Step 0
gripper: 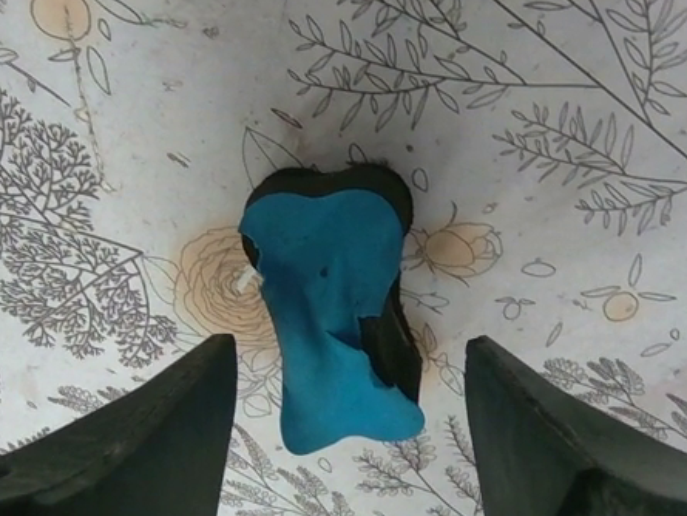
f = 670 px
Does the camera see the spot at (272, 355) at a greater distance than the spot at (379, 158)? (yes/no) Yes
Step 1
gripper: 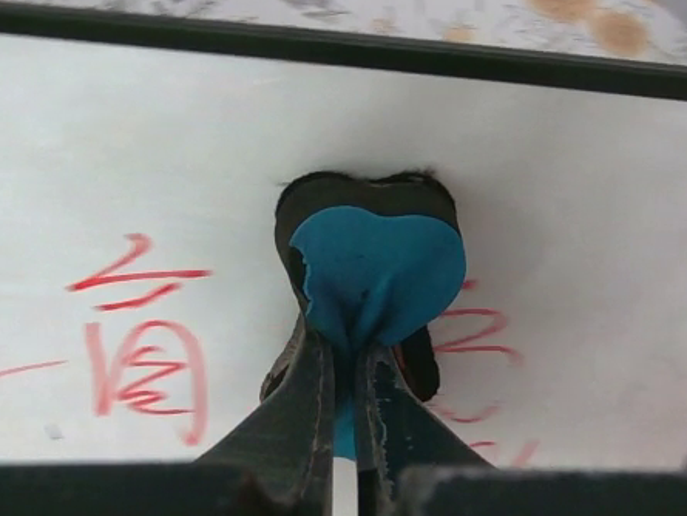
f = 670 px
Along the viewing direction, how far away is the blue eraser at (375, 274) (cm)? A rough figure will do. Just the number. 13
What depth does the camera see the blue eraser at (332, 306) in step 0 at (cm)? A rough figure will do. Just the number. 15
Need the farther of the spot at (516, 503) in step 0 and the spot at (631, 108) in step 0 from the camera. spot at (631, 108) in step 0
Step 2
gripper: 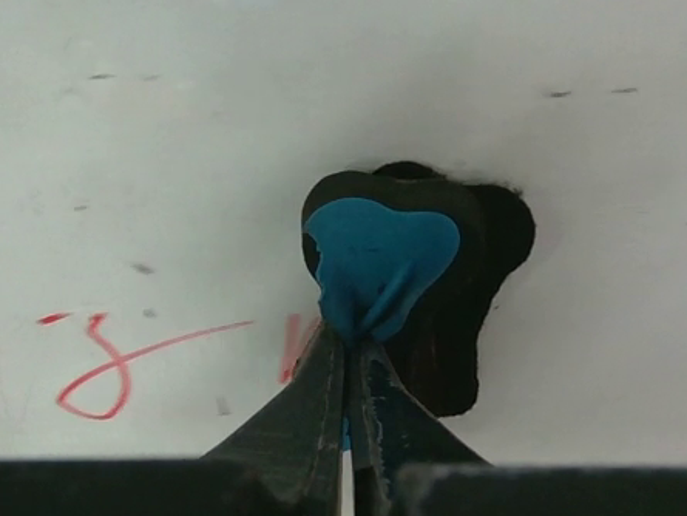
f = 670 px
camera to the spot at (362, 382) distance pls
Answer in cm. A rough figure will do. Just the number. 11
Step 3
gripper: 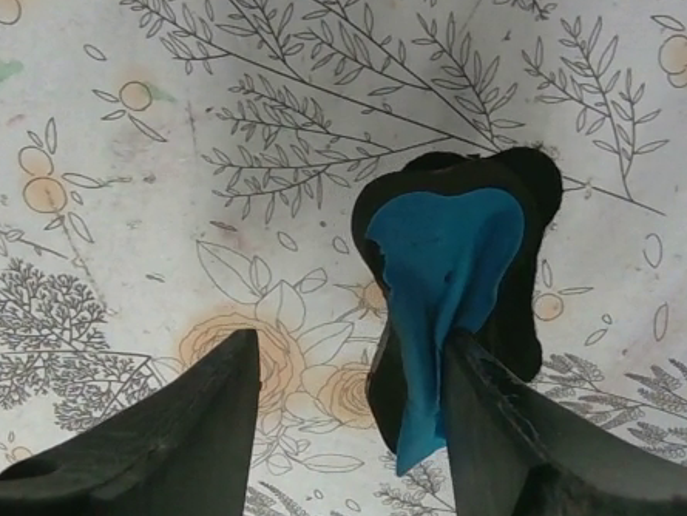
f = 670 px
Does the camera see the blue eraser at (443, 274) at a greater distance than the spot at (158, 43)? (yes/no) No
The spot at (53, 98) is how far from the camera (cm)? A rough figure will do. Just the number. 18
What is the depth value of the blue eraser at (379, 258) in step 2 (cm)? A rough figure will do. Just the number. 13
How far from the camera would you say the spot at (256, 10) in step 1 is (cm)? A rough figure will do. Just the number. 36
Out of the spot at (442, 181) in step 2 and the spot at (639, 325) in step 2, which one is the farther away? spot at (639, 325) in step 2
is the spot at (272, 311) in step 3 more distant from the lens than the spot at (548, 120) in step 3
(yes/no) Yes
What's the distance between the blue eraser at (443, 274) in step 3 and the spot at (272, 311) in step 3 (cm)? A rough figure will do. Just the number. 9
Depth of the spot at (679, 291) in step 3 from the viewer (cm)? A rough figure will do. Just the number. 19
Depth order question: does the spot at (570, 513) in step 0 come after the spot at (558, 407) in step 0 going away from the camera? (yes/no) No
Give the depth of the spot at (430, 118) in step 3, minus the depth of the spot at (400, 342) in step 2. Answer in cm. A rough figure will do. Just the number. 4
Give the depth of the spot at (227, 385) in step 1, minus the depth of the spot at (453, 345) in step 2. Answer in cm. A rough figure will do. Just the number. 4
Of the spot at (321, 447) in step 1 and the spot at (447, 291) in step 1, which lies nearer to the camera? spot at (321, 447) in step 1
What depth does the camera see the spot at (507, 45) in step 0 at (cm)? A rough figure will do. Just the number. 14
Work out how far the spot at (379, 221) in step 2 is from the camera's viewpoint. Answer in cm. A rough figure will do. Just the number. 12
